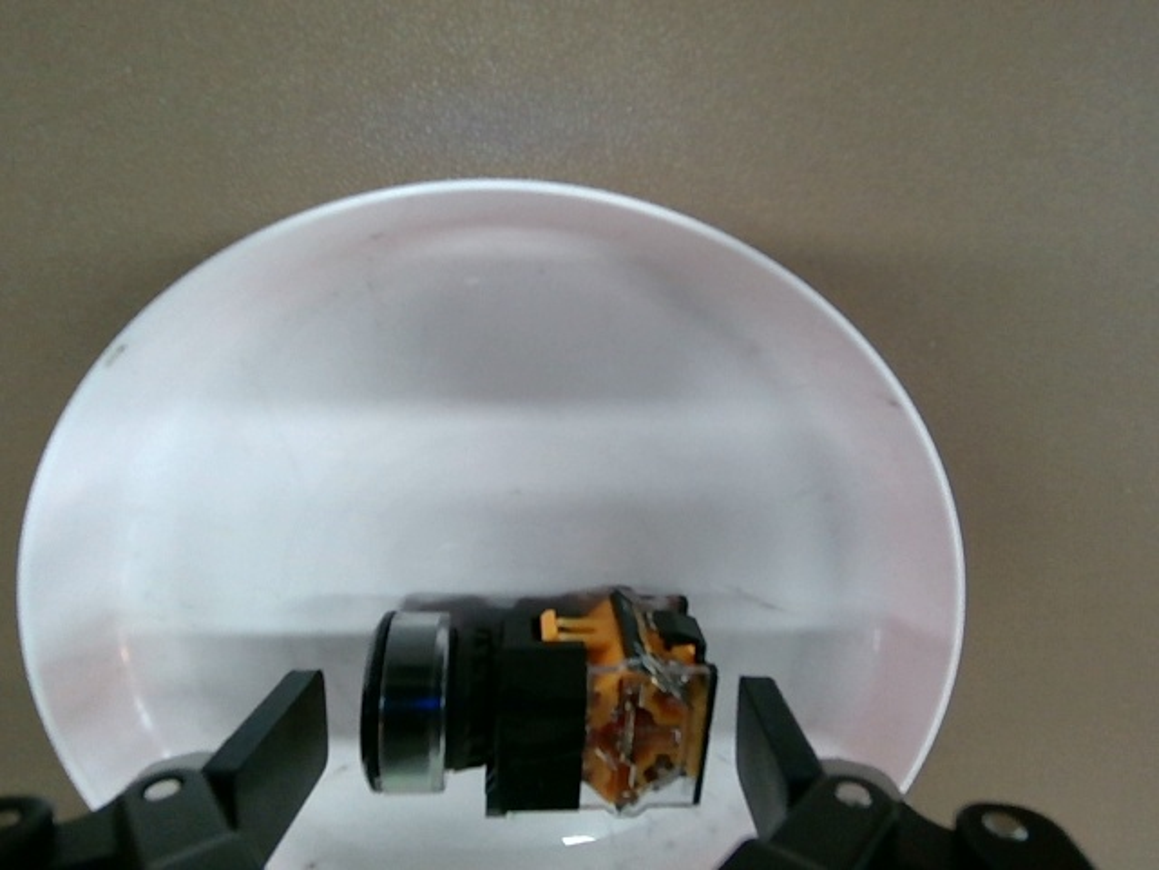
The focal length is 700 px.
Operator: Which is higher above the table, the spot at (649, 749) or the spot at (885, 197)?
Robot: spot at (649, 749)
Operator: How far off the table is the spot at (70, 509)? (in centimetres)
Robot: 1.5
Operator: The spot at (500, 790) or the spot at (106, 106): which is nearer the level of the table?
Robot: spot at (106, 106)
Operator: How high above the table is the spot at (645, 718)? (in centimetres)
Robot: 2.7
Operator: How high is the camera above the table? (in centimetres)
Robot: 14.0
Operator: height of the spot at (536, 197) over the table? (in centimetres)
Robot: 1.8
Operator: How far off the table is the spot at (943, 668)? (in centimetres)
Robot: 2.1
